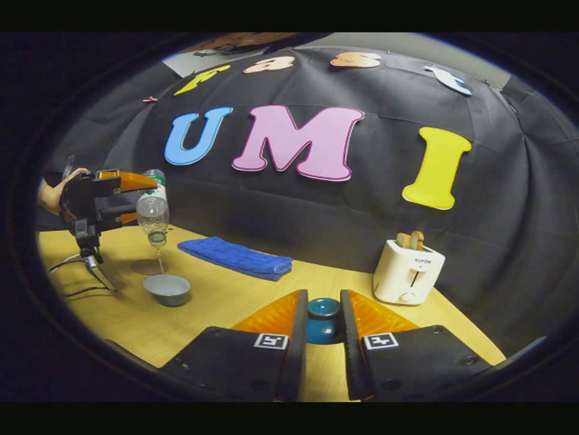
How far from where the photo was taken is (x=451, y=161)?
0.391 meters

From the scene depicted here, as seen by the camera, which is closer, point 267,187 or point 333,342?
point 333,342

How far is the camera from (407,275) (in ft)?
0.971

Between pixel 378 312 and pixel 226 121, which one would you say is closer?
pixel 378 312

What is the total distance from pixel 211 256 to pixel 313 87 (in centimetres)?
73.5

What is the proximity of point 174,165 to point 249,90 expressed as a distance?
0.482 meters

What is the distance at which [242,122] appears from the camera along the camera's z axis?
0.633 metres

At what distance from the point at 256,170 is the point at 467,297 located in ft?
2.804

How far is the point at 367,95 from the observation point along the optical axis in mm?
502

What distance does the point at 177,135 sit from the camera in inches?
28.41

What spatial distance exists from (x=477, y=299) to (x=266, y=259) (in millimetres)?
737

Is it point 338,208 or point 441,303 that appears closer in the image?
point 441,303

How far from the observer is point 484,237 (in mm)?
350

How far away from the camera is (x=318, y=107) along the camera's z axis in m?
0.552

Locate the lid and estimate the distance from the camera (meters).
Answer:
(322, 319), 0.108 meters

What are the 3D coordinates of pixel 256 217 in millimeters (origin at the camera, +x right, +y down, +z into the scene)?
(-111, -1, 630)

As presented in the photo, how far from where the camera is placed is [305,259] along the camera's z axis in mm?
606

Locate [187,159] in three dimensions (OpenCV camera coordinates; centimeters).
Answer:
(-43.5, -26.7, 68.9)
